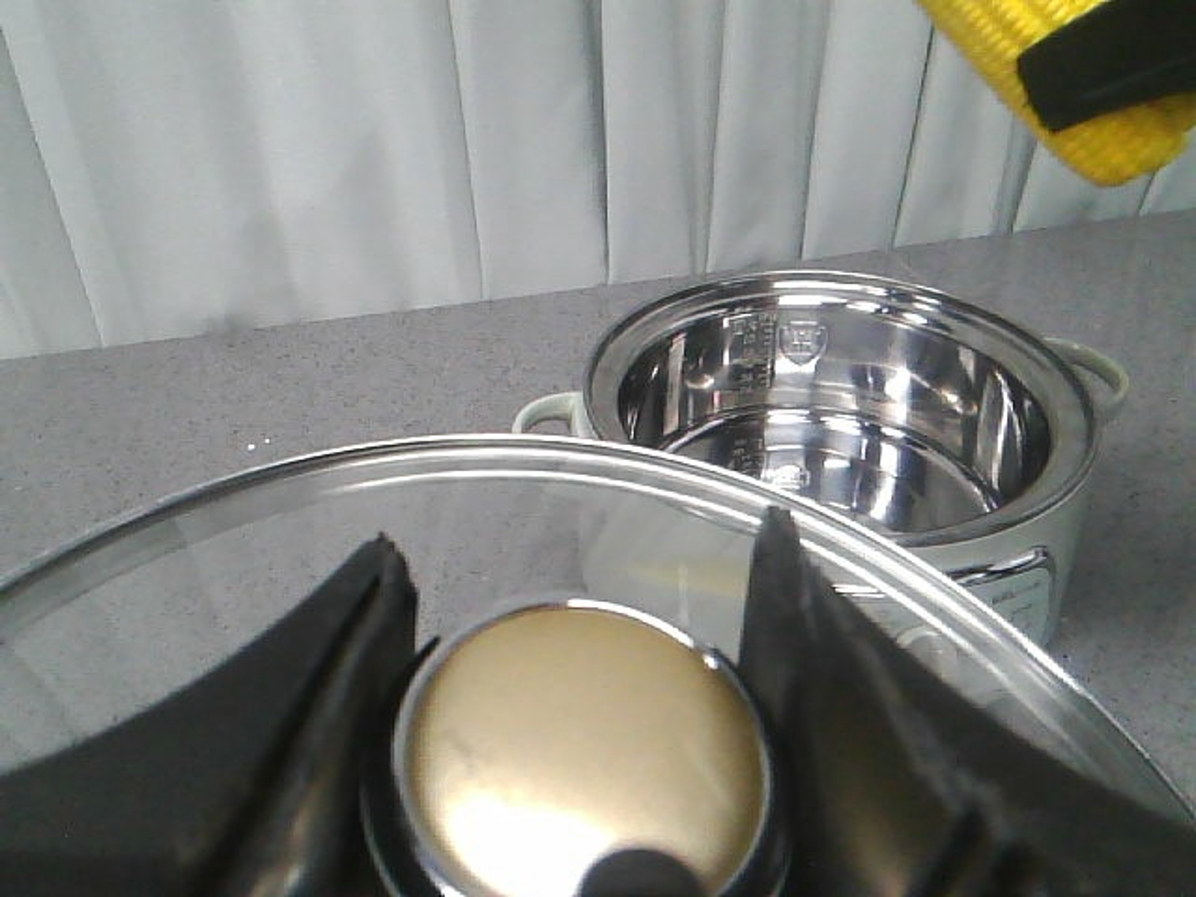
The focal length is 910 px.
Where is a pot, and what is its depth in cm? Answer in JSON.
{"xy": [882, 400], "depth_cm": 53.0}
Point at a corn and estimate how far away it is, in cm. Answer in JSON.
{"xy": [1124, 144], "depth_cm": 30.9}
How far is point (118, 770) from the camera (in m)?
0.069
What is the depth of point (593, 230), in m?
0.803
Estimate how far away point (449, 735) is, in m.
0.094
